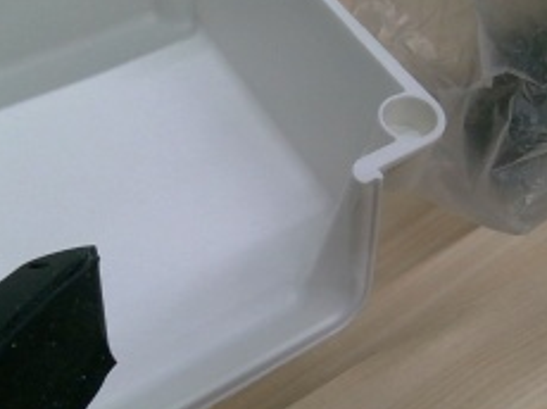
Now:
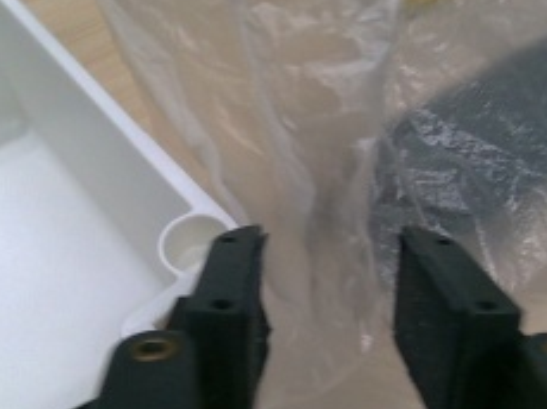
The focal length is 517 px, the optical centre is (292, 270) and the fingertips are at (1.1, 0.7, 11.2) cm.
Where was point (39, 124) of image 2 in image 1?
[210, 26]
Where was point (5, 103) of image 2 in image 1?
[185, 5]
